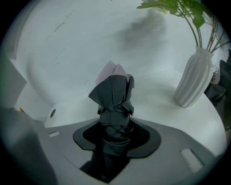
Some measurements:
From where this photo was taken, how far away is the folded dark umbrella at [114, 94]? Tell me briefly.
Close to 9.4 centimetres.
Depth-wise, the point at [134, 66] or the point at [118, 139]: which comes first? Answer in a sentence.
The closer one is the point at [118, 139].
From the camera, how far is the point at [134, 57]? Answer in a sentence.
It's roughly 15.2 centimetres from the lens.
